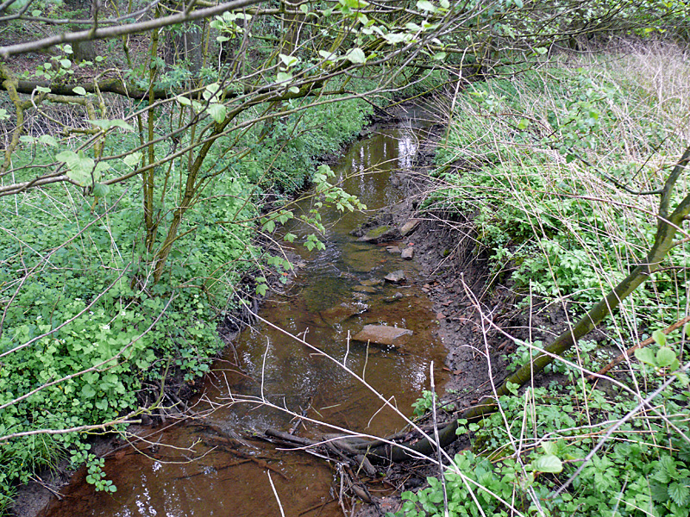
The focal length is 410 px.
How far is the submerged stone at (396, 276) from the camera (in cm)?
543.4
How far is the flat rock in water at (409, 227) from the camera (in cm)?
664.8
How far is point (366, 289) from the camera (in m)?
5.242
